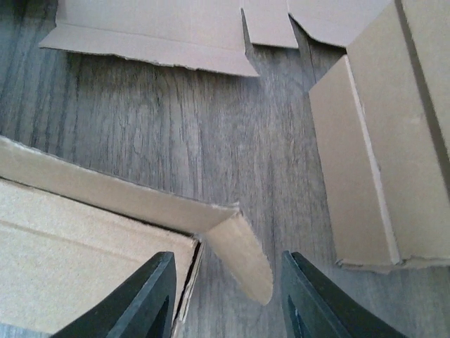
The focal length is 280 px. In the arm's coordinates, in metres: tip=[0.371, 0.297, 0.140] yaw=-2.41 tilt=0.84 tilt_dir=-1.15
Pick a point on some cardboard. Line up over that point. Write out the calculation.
Cardboard: pixel (226, 229)
Where the gripper would land: (204, 268)
Error right in the picture ≈ -0.001 m
Error up in the picture ≈ 0.013 m
Picture right, in the arm's axes = (cos(yaw), sin(yaw)) = (cos(-2.41), sin(-2.41)) = (-0.744, -0.668)
Picture up, in the arm's axes = (-sin(yaw), cos(yaw)) = (0.668, -0.744)
Move = error right · picture right + error up · picture up = -0.001 · (-0.744, -0.668) + 0.013 · (0.668, -0.744) = (0.009, -0.009) m
Target = tip + move = (0.371, 0.297) + (0.009, -0.009) = (0.380, 0.288) m
Length of the move = √(0.009² + (-0.009)²) = 0.013 m
Already lined up (within 0.02 m)? 0.013 < 0.02, so yes
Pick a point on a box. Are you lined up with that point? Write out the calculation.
Box: pixel (380, 115)
Where the gripper would land: (204, 268)
Error right in the picture ≈ 0.136 m
Error up in the picture ≈ 0.109 m
Picture right, in the arm's axes = (cos(yaw), sin(yaw)) = (cos(-2.41), sin(-2.41)) = (-0.744, -0.668)
Picture up, in the arm's axes = (-sin(yaw), cos(yaw)) = (0.668, -0.744)
Move = error right · picture right + error up · picture up = 0.136 · (-0.744, -0.668) + 0.109 · (0.668, -0.744) = (-0.028, -0.172) m
Target = tip + move = (0.371, 0.297) + (-0.028, -0.172) = (0.343, 0.125) m
Length of the move = √((-0.028)² + (-0.172)²) = 0.174 m
Lined up (within 0.02 m)? 0.174 ≥ 0.02, so no
